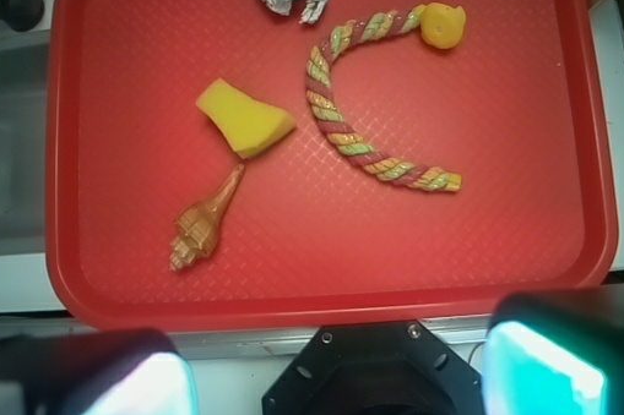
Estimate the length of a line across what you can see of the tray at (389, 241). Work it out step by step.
Actual size ≈ 41.3 cm
Edge pixels: (48, 138), (601, 106)
Size in the image = √((601 - 48)² + (138 - 106)²) = 554 px
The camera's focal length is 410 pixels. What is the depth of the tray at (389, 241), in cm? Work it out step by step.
Distance from the camera = focal length × actual size / size in the image = 410 × 41.3 / 554 = 30.6 cm
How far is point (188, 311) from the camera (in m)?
0.283
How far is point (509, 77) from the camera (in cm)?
30.4
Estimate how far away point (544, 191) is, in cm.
29.7
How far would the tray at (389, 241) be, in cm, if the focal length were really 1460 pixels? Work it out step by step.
Distance from the camera = focal length × actual size / size in the image = 1460 × 41.3 / 554 = 108.8 cm
